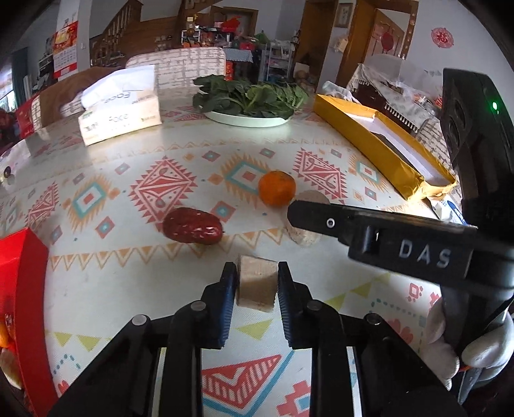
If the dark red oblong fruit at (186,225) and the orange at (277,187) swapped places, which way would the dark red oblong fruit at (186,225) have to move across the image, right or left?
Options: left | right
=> right
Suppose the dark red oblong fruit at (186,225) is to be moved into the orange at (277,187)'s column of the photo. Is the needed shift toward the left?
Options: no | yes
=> no
